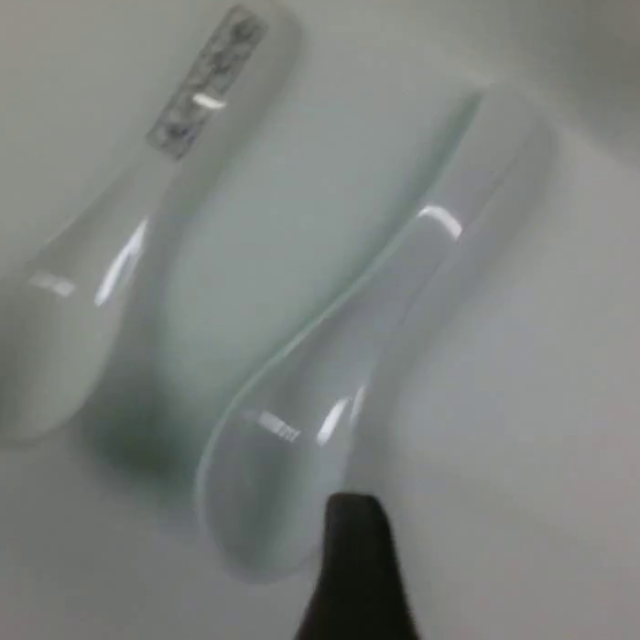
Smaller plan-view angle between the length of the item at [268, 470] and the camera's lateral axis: 61°
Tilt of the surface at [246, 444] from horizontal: 0°
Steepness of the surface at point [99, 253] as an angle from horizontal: 1°
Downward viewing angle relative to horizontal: 77°
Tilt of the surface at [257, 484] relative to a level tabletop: 1°
